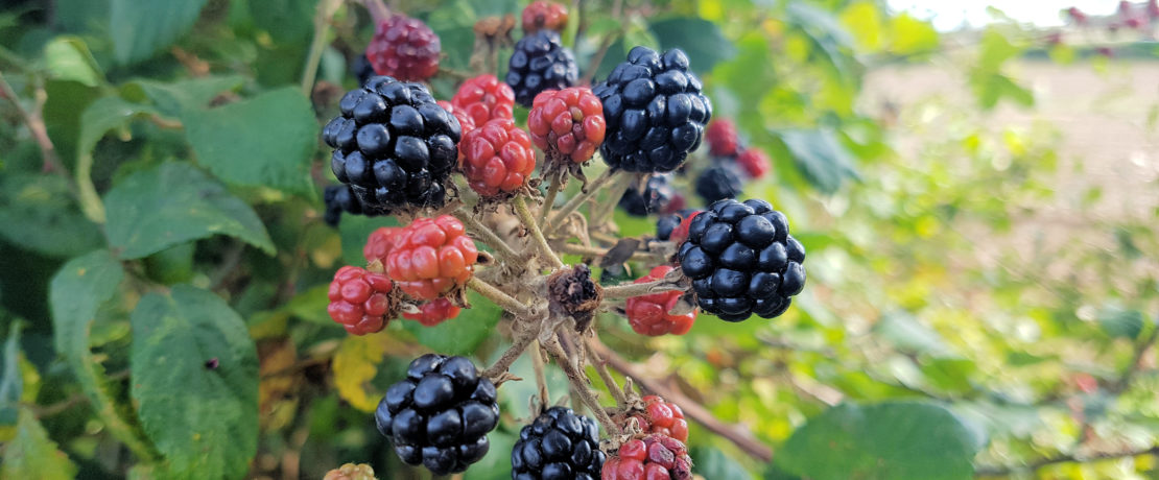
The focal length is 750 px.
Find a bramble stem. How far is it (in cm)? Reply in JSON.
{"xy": [640, 289], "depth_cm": 12.2}
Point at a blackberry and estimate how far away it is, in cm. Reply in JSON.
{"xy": [393, 145], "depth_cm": 11.4}
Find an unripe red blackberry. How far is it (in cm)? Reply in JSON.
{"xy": [431, 258], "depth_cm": 10.7}
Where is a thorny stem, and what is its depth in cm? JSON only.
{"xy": [581, 386], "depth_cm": 12.3}
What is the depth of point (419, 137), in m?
0.115
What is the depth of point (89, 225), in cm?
18.3
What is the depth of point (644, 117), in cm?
12.9
